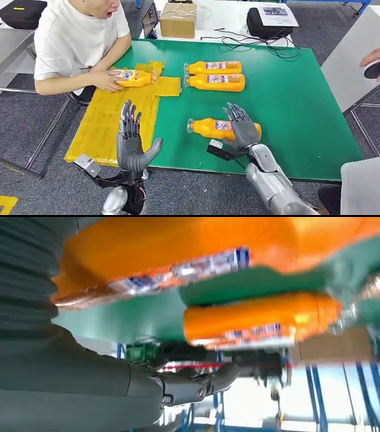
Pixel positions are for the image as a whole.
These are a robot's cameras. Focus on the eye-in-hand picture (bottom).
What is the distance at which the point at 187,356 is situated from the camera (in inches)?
37.64
